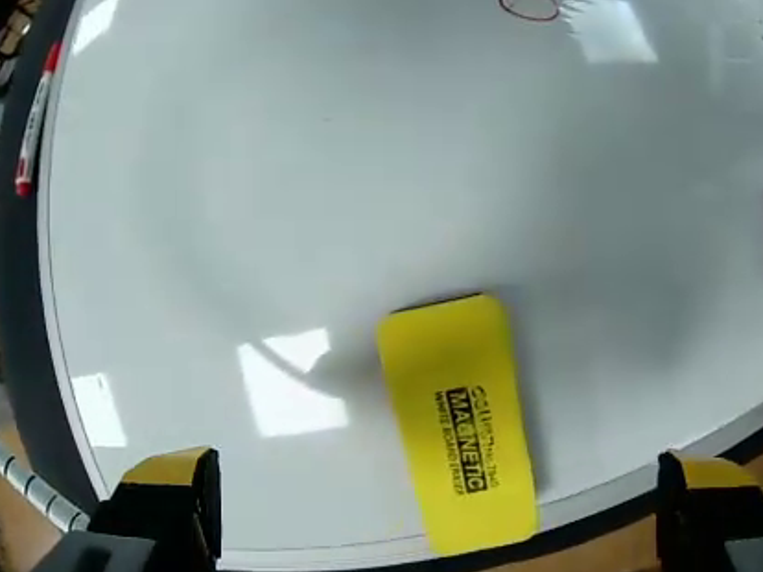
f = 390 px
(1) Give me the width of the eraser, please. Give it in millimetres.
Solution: 47 mm
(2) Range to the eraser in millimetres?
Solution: 141 mm
